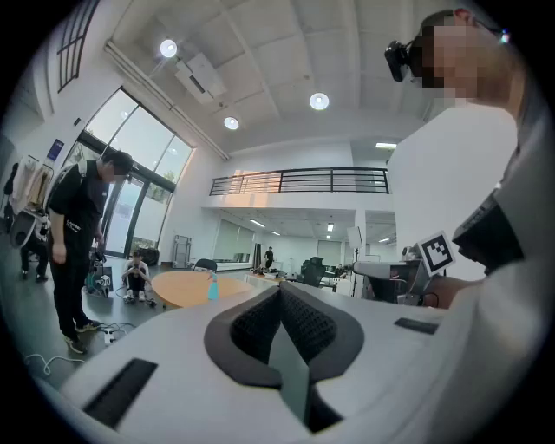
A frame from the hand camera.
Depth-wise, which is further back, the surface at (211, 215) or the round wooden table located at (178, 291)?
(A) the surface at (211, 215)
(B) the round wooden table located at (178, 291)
A
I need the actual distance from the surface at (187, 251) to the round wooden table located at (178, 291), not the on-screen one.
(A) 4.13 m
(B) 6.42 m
A
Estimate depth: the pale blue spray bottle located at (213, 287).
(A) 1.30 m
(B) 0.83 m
B
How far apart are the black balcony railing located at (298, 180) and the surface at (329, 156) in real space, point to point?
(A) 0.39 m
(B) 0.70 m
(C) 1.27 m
C
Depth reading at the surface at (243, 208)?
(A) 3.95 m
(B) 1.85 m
A
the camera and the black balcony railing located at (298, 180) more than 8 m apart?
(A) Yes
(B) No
B
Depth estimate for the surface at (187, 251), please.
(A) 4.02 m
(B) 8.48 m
A
